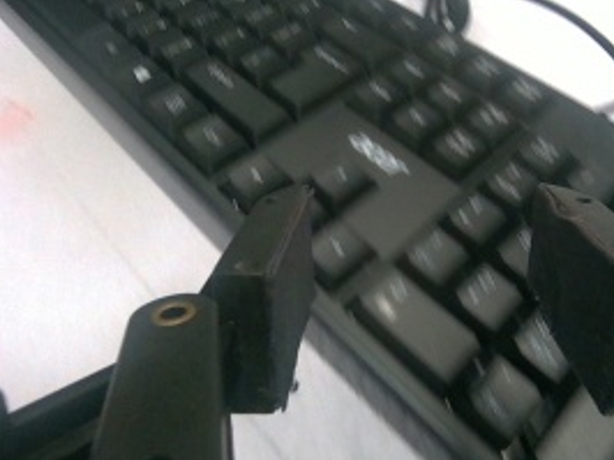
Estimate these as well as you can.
**Question:** Farther one, the Shift key at (435, 343) or the keyboard at (285, 84)?
**Answer:** keyboard

**Question:** Do you know how wide the Shift key at (435, 343) is (centimeters)?
**Answer:** 1.7

**Question:** Figure out the length of the Shift key at (435, 343). Use centimeters.
**Answer:** 3.2

